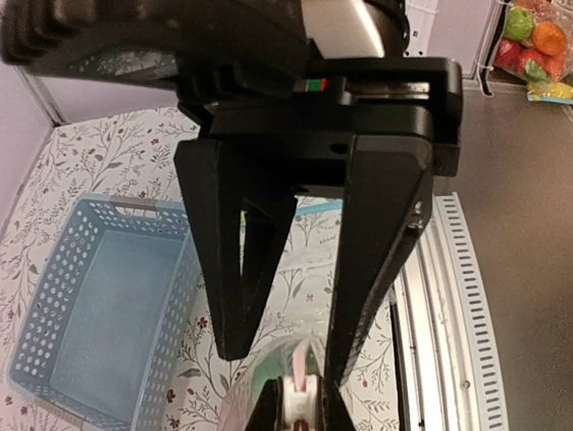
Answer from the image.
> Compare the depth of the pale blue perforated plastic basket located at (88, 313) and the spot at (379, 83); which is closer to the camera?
the spot at (379, 83)
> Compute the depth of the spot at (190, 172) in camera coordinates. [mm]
~113 mm
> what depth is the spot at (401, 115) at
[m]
~0.087 m
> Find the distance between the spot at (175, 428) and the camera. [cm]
~35.3 cm
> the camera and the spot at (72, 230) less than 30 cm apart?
no
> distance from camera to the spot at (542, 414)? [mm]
~307 mm
